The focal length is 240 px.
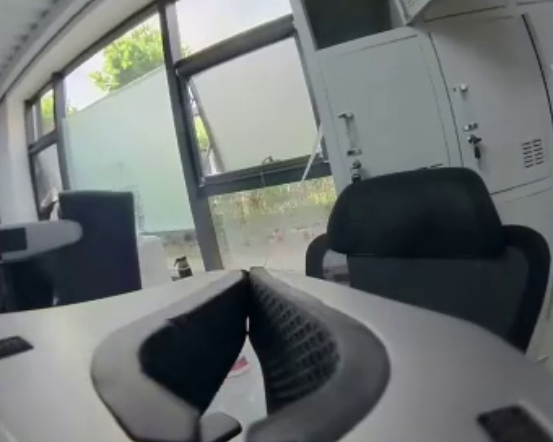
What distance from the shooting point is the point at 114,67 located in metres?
1.573

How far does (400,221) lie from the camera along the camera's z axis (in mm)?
518

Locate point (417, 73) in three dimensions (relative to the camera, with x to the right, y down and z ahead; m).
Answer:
(0.358, -0.333, 0.496)

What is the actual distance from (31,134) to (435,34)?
4.140 metres

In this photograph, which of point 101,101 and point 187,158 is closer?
point 187,158

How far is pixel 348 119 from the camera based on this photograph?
576 millimetres

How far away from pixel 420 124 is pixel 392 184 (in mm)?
174

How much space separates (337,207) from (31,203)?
12.445 ft

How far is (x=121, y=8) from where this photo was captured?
1.244 m

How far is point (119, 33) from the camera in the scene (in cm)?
144.9

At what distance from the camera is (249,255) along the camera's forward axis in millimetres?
1735

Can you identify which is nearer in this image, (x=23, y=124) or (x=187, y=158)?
(x=187, y=158)

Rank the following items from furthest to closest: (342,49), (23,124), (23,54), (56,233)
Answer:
(23,124) > (23,54) > (342,49) > (56,233)

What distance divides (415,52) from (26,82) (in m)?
3.659

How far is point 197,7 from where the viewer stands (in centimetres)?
127.1

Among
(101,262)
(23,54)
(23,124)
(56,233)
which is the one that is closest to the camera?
(56,233)

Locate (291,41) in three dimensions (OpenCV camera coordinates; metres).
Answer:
(0.121, -1.050, 1.214)

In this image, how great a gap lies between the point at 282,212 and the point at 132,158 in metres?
1.274

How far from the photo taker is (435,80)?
0.490 meters

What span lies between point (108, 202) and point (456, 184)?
1.854 feet

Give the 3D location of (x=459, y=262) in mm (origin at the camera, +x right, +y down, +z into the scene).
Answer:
(371, 102, 471)

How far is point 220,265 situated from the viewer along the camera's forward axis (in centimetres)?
180.2
